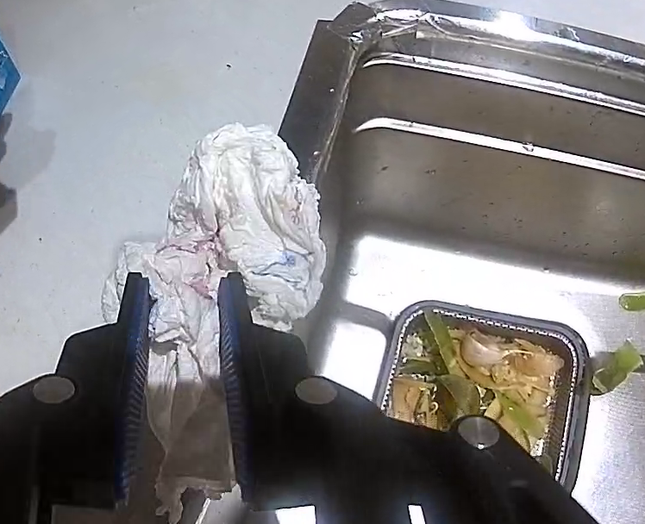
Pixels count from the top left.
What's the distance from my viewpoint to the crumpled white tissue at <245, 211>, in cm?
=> 13.2 cm from the camera.
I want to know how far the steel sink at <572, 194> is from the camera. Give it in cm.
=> I'd say 33.7 cm.
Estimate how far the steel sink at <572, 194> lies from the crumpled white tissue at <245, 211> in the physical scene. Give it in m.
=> Roughly 0.284 m.
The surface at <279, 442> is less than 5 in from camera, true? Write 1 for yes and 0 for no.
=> 1
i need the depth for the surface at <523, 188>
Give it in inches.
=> Somewhere near 13.5 in.
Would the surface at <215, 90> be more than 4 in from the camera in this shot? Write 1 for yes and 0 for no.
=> 1
